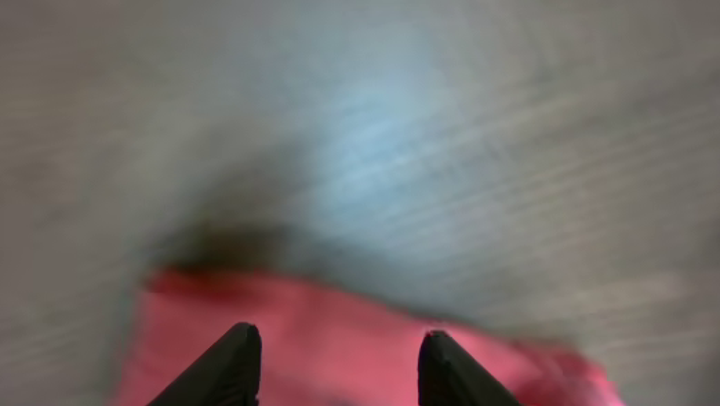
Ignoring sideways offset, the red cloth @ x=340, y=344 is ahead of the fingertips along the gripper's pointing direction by 4.1 inches.
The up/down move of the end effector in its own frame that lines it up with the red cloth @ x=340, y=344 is 4.1 inches down.
